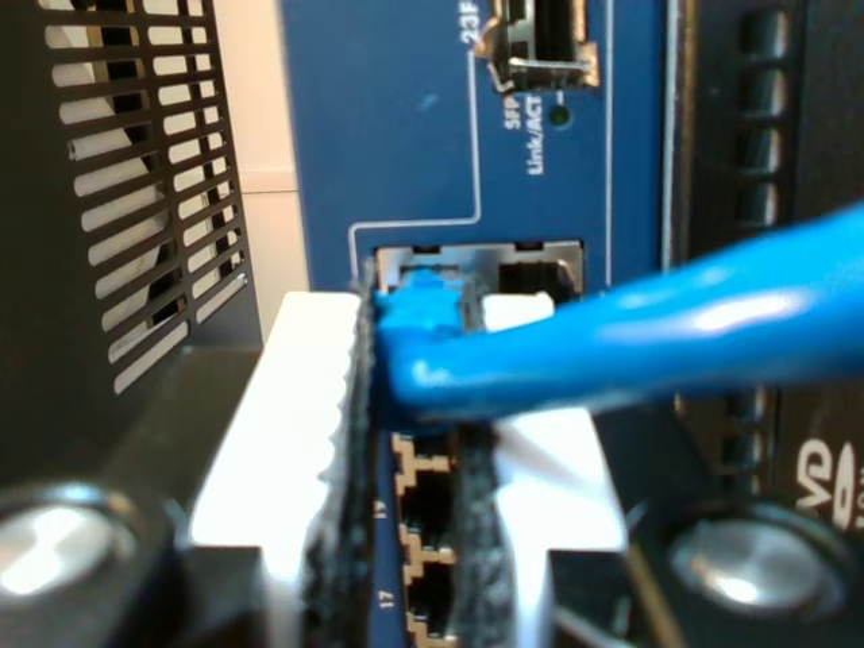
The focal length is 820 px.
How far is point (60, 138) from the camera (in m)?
0.316
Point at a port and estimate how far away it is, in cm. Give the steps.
Position in the image: (535, 43)
Opposite edges: (476, 48), (590, 41)
Size in pixels = √((590 - 476)² + (48 - 41)²) = 114 px
True size ≈ 1.3 cm
Distance = focal length × true size / size in pixels = 820 × 1.3 / 114 = 9.4 cm
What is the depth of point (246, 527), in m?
0.066
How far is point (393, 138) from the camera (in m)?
0.098
